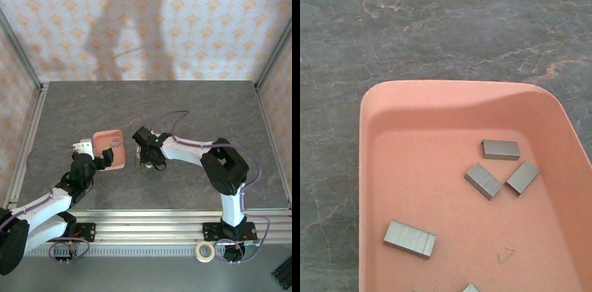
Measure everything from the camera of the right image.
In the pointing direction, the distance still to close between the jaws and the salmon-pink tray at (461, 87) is 139 millimeters.
